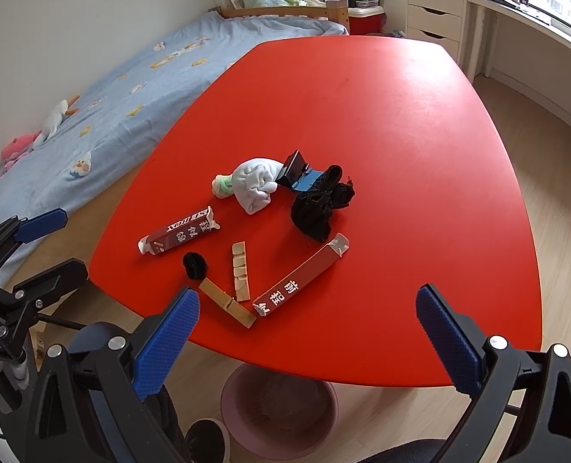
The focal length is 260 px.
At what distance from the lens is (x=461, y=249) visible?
7.70 inches

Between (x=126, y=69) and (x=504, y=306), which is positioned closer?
(x=504, y=306)

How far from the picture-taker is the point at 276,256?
0.233 metres

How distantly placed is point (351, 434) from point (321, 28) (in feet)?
4.059

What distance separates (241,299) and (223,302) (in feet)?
0.052

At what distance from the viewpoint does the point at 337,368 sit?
0.561ft

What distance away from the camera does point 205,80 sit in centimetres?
62.4

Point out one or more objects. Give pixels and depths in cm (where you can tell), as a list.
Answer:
- blue sheet [137, 81]: 91.1 cm
- small black ball [195, 264]: 21.8 cm
- pink bin [281, 410]: 51.3 cm
- red table [391, 119]: 30.7 cm
- green wad [222, 186]: 27.2 cm
- black crumpled net [321, 203]

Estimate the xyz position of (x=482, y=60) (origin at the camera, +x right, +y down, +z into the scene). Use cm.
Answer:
(129.6, -113.2, 107.7)

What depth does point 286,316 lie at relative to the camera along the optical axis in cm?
20.1

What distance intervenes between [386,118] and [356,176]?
4.74 inches

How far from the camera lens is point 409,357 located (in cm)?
16.2

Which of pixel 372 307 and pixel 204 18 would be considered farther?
pixel 204 18

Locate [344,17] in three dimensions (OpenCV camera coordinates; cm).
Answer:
(19.8, -77.9, 69.1)

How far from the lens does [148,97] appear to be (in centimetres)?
68.8

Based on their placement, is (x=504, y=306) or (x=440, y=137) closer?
(x=504, y=306)

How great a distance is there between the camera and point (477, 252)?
18.9cm

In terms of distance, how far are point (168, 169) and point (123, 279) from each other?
0.168 meters
